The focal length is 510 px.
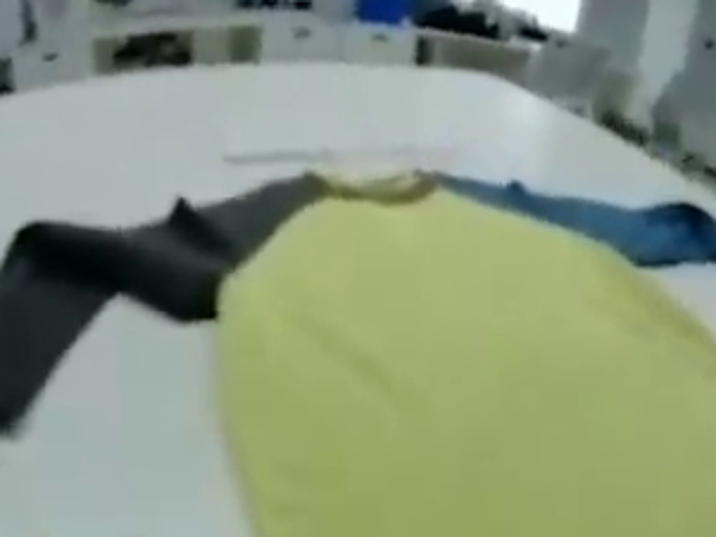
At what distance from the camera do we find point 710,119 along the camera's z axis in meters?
3.50

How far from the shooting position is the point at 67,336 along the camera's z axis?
26.3cm

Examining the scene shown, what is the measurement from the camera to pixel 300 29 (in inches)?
86.58

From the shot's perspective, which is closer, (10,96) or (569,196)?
(569,196)

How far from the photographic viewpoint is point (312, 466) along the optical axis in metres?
0.21

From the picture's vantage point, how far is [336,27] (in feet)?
7.40

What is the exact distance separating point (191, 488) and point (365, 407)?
0.09 meters

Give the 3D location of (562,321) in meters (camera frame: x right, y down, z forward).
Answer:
(0.139, 0.033, 0.323)

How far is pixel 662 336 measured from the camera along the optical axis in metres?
0.32

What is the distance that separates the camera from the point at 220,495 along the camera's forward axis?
192 millimetres

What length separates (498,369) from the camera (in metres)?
0.28

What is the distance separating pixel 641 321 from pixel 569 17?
538.7cm

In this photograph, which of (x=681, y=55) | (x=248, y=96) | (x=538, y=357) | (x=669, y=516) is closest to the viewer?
(x=669, y=516)

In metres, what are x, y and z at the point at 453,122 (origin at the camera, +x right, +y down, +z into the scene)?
(0.144, -0.224, 0.740)

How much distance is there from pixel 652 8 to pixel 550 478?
4517 mm

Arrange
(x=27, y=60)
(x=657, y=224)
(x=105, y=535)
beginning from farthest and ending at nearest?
1. (x=27, y=60)
2. (x=657, y=224)
3. (x=105, y=535)

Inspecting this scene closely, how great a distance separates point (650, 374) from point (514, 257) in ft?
0.47

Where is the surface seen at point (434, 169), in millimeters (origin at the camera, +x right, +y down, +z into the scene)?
(83, -109, 543)

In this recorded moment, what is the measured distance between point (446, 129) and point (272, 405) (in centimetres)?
55.9

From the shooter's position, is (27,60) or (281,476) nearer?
(281,476)

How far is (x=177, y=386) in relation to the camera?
244mm

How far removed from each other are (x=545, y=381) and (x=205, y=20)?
252.0 cm
